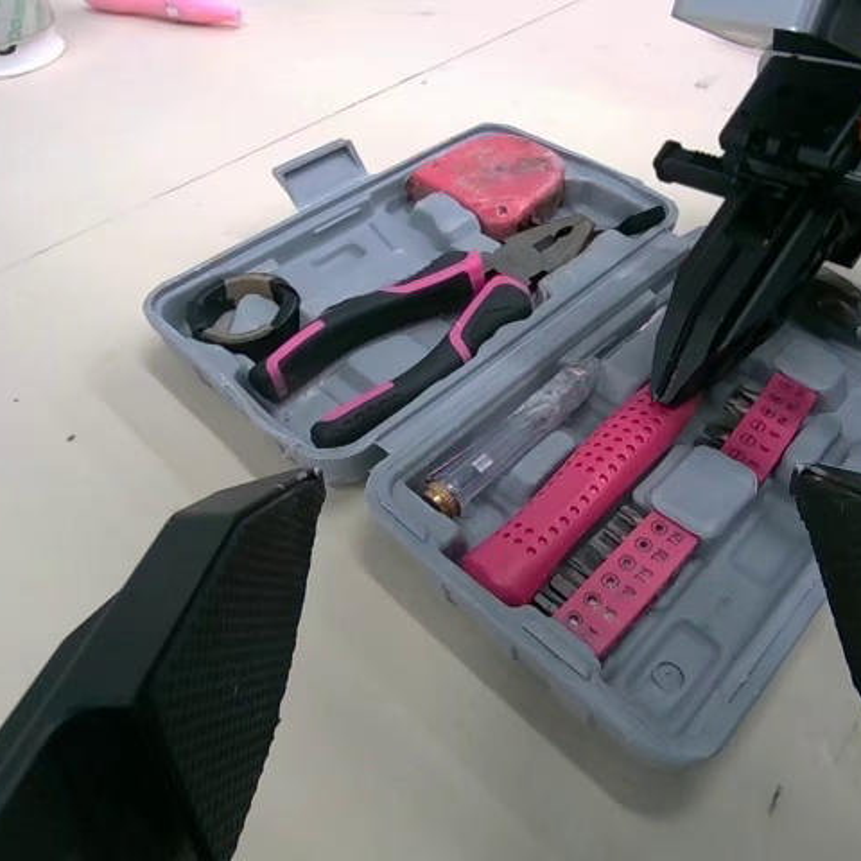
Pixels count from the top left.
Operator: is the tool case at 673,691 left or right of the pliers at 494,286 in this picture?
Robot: right
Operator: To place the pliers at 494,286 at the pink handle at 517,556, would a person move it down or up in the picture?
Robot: down
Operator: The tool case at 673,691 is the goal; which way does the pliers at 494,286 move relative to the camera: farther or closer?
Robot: closer
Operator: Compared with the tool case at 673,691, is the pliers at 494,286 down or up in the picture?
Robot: up
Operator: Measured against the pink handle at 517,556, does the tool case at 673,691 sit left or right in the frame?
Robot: right
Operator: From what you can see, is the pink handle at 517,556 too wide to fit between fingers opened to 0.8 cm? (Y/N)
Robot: Y
